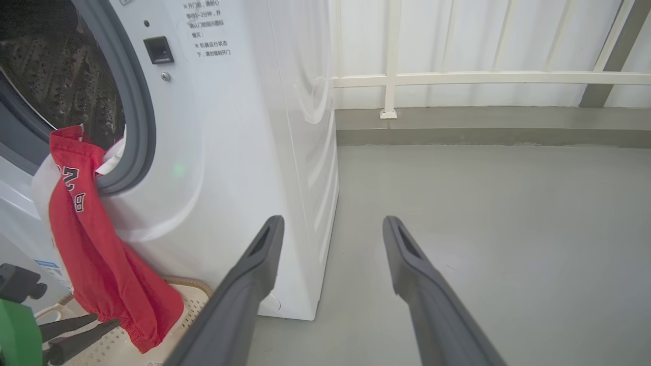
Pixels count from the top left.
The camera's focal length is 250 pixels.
From this vantage point, how far off is pixel x=212, y=321? [centimetres] Digits only.
Answer: 6.0
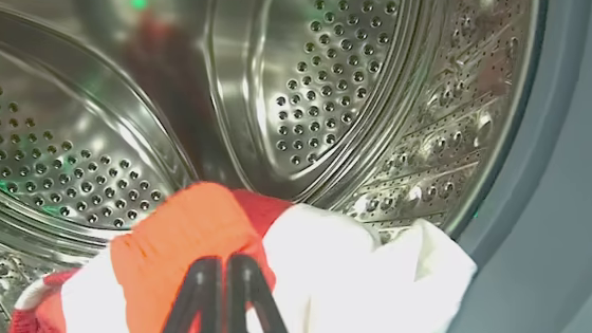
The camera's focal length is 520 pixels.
From this vantage point, how far off is pixel x=424, y=318? [centimetres] Digits only.
Answer: 17.9
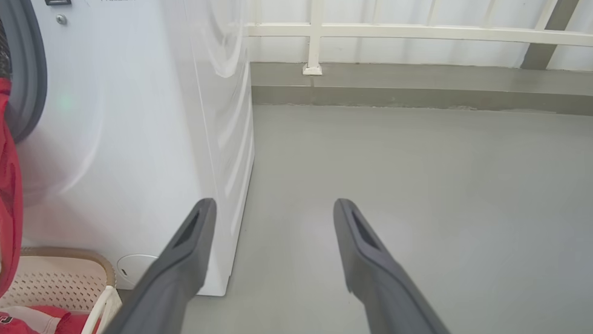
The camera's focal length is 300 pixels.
From this vantage point, how far off is the grey seal located at x=29, y=62? [centimetres] Digits only.
Answer: 25.2
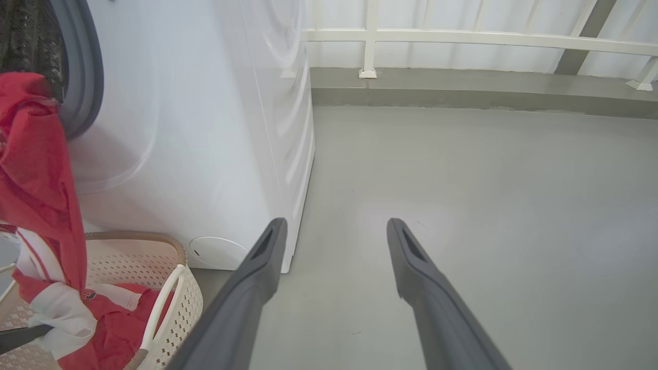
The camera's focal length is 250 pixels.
From this vantage point, how far off is the washer located at x=205, y=129? [centimetres] Digits only.
Answer: 26.0
